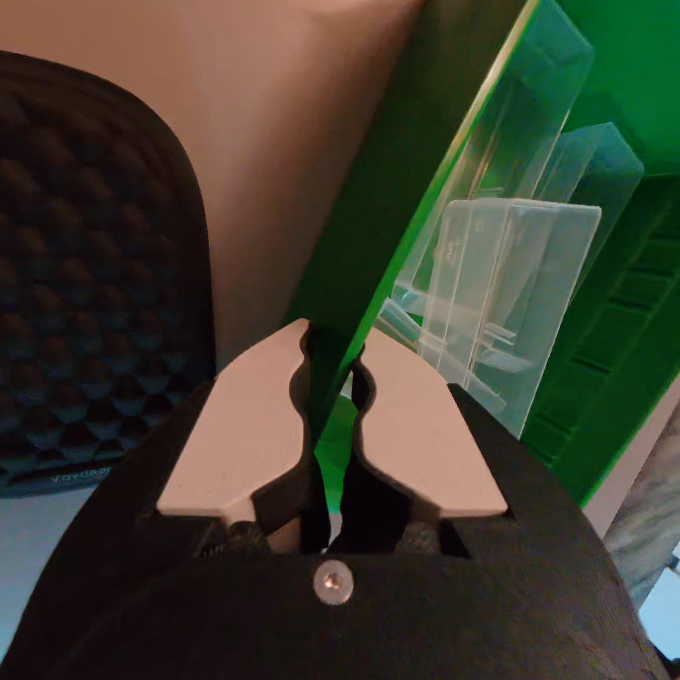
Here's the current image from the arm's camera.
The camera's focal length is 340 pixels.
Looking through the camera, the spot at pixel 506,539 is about 0.06 metres away.
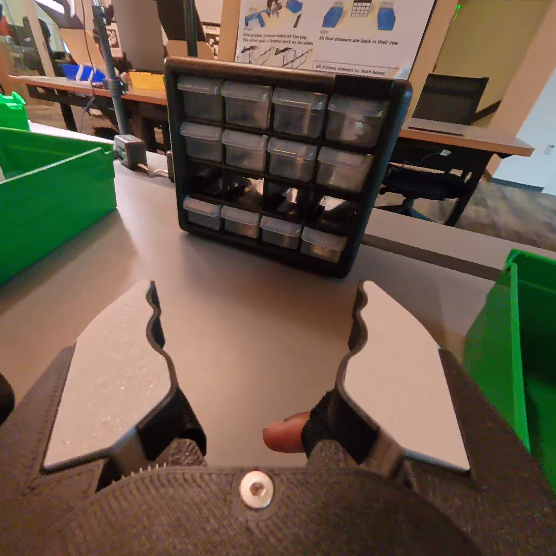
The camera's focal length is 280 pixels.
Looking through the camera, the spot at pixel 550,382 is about 0.29 metres away.
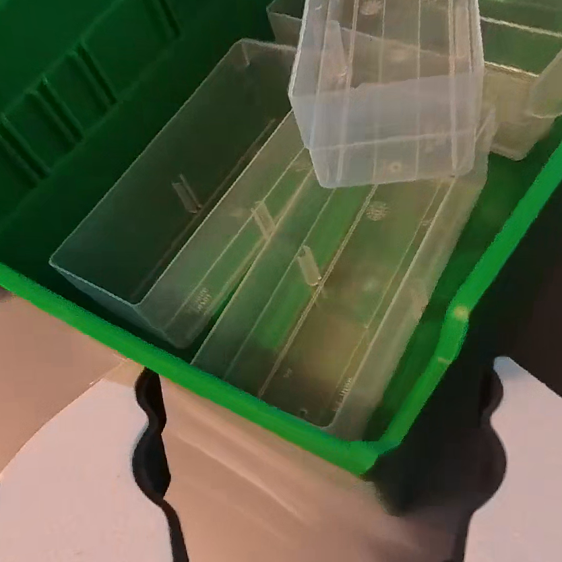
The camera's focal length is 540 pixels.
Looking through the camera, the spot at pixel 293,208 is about 0.24 metres away.
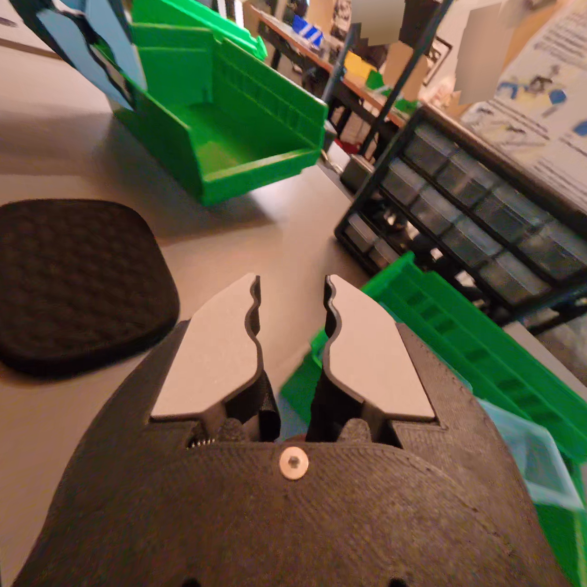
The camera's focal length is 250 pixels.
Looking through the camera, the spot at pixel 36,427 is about 0.16 metres away.
